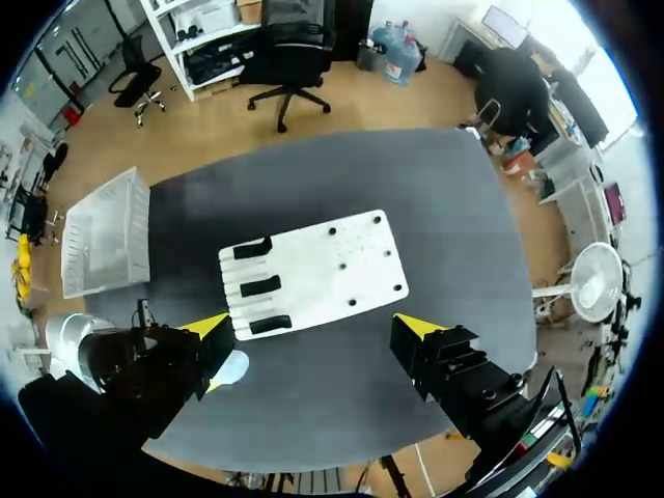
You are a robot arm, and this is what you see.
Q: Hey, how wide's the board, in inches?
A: 6.3in
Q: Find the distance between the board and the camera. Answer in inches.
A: 13.9in
